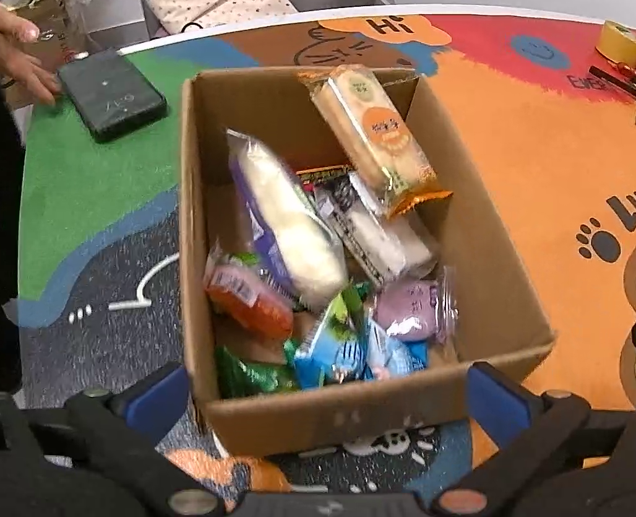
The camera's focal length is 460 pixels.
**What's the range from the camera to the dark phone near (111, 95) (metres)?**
0.390 metres

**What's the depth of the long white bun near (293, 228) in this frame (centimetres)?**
26.4 centimetres

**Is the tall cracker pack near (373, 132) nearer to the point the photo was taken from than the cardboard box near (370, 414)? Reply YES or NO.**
NO

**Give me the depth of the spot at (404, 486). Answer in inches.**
9.2 inches

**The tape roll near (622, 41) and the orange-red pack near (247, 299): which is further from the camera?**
The tape roll

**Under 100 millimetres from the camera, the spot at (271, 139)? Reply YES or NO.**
NO

